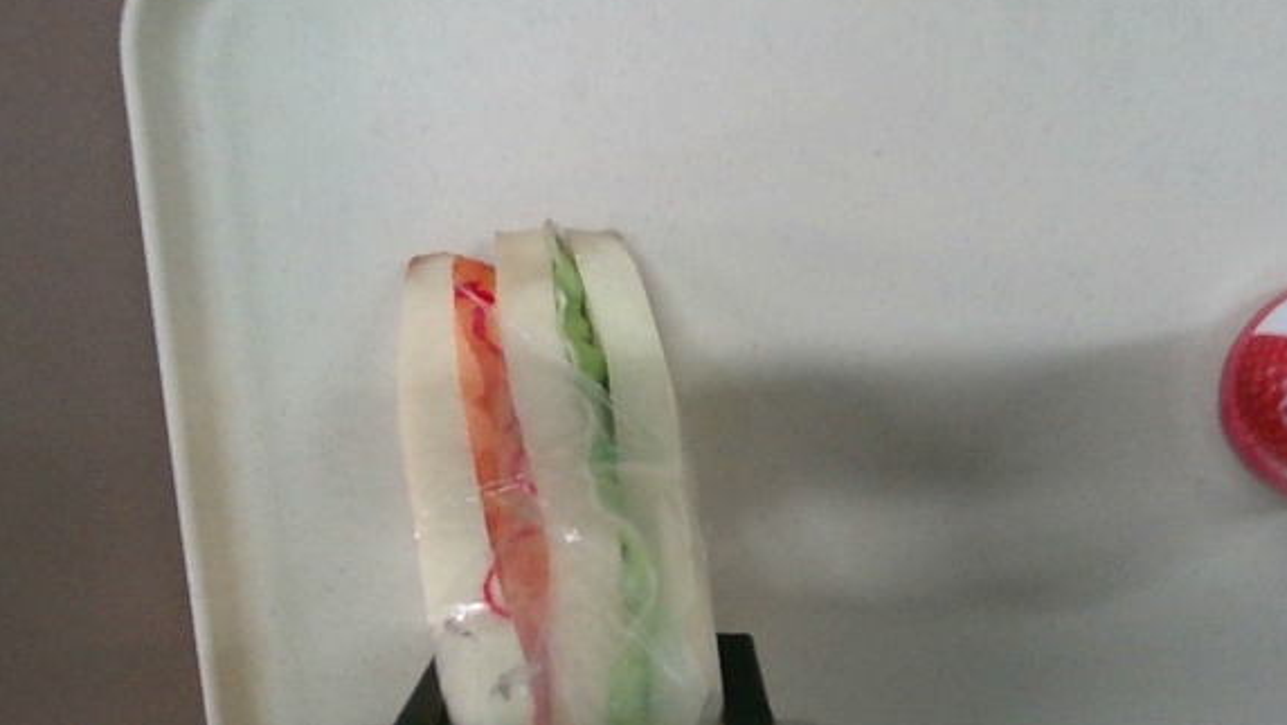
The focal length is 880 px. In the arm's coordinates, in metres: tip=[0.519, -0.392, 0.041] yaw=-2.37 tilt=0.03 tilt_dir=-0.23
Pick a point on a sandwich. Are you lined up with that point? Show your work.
Sandwich: at (565, 548)
Where the gripper would land: (587, 637)
Error right in the image ≈ 0.000 m
Error up in the image ≈ 0.029 m
Image right, in the arm's axes = (cos(yaw), sin(yaw)) = (cos(-2.37), sin(-2.37)) = (-0.717, -0.697)
Image up, in the arm's axes = (-sin(yaw), cos(yaw)) = (0.697, -0.717)
Move = error right * image right + error up * image up = 0.000 * (-0.717, -0.697) + 0.029 * (0.697, -0.717) = (0.020, -0.021) m
New position = tip + move = (0.519, -0.392) + (0.020, -0.021) = (0.539, -0.413) m
Distance to move = sqrt(0.020^2 + (-0.021)^2) = 0.029 m
Lined up (within 0.02 m)? 0.029 >= 0.02, so no
